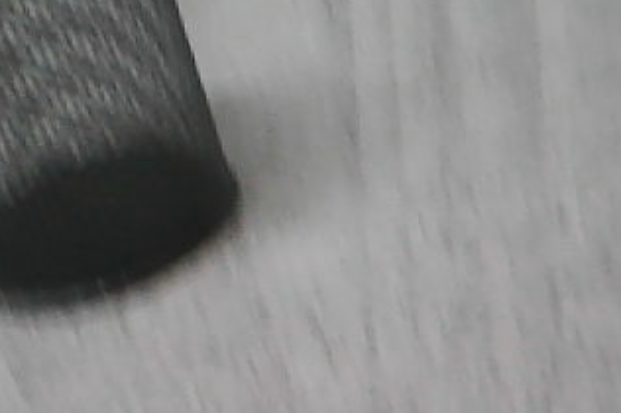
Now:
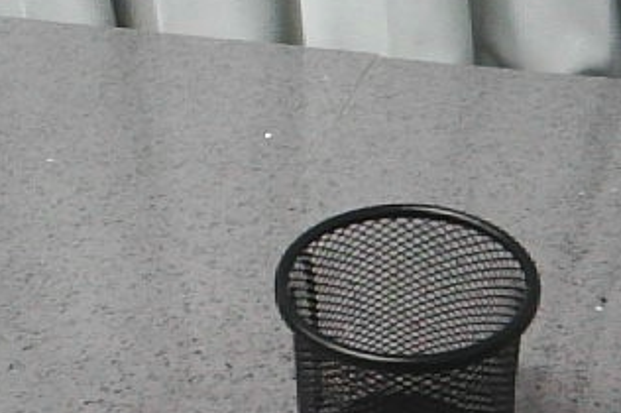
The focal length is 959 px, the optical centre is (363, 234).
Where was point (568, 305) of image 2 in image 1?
[292, 24]
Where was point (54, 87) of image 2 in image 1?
out of view
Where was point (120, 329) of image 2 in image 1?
out of view
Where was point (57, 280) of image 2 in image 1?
out of view
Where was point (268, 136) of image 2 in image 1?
out of view
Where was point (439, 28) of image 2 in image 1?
out of view
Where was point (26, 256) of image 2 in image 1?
out of view
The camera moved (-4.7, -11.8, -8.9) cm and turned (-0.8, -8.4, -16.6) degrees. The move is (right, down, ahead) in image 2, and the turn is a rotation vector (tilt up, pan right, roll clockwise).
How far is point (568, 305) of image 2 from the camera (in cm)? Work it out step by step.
In image 1: (292, 24)
Lens distortion: small
With the camera's turn undone = (292, 24) rotated by (0.8, 8.4, 16.6) degrees = (496, 18)
Disparity in y = 18 - 305 = -287 px
Pixels from centre = 18 - 234 = -216 px
Depth = (focal length · move down - pixels from centre · move ahead) / disparity = (959 · (-11.8) - (-216) · (-8.9)) / (-287) = (-11316.2 - 1922.4) / (-287) = -13238.6 / (-287) = 46.1 cm
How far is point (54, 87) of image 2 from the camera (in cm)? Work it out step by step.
In image 1: out of view, so can't triangulate
Estimated depth ≈ 66.7 cm
